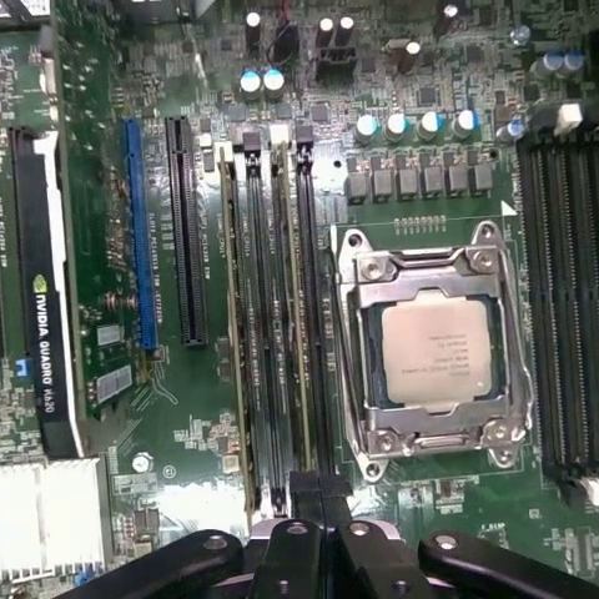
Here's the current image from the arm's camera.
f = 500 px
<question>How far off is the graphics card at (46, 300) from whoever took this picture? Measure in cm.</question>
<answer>around 13.0 centimeters</answer>
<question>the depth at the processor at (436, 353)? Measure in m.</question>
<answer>around 0.198 meters</answer>
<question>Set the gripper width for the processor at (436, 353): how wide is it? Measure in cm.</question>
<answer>around 4.4 centimeters</answer>
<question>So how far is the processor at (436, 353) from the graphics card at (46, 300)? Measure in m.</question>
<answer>around 0.142 meters</answer>
